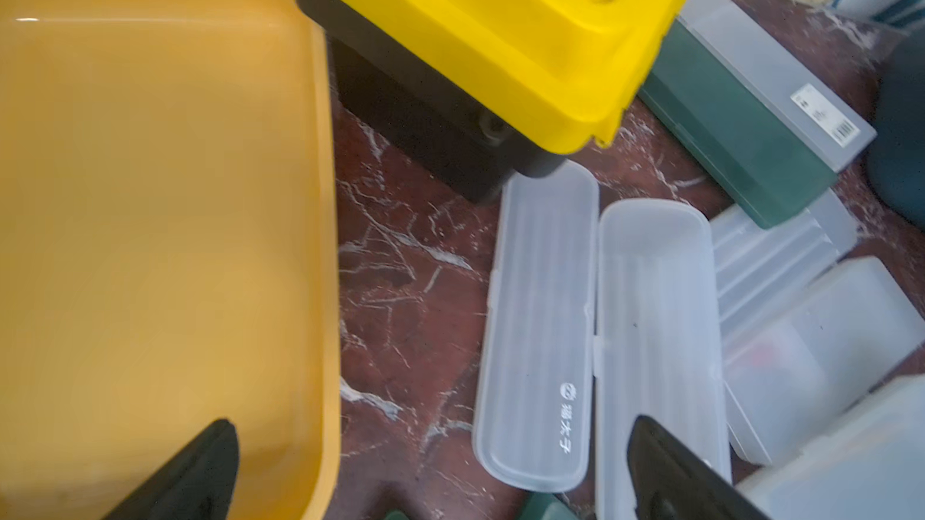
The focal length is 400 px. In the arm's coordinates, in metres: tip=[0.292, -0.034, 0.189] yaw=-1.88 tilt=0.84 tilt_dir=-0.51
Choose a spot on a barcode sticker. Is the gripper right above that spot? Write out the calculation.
Barcode sticker: pixel (807, 98)
Going straight down, the gripper lands at: (372, 389)
Gap right in the picture ≈ 0.370 m
Gap up in the picture ≈ 0.222 m
Picture right, in the arm's axes = (cos(yaw), sin(yaw)) = (cos(-1.88), sin(-1.88)) = (-0.304, -0.953)
Picture up, in the arm's axes = (-sin(yaw), cos(yaw)) = (0.953, -0.304)
Move = gap right × picture right + gap up × picture up = 0.370 × (-0.304, -0.953) + 0.222 × (0.953, -0.304) = (0.099, -0.420) m
Goal = tip + move = (0.292, -0.034) + (0.099, -0.420) = (0.391, -0.454) m
Distance to move = √(0.099² + (-0.420)²) = 0.432 m
Lined up (within 0.02 m)? 0.432 ≥ 0.02, so no
